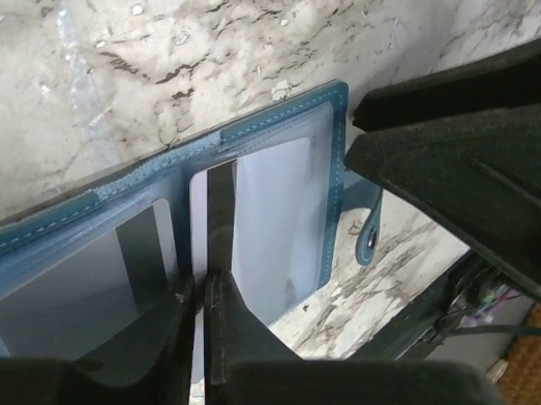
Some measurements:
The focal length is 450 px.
What's the camera depth reading for the spot at (x=300, y=258)?
0.195 m
Checking: how far is the spot at (x=212, y=54) from the spot at (x=192, y=257)?
0.060 m
Camera distance of the spot at (x=261, y=41)?
0.134 m
How far away from the viewer does the spot at (x=148, y=24) sit?
0.108 m
Please tell me the depth of the spot at (x=212, y=54) as seen from the camera.
0.125 m
Kindly provide the distance between the spot at (x=148, y=24) and the spot at (x=439, y=178).
0.101 m
Would you say the spot at (x=439, y=178) or the spot at (x=108, y=305) is farther from the camera?
The spot at (x=439, y=178)
What depth would a depth sensor at the camera report for the spot at (x=192, y=257)?
0.138 m
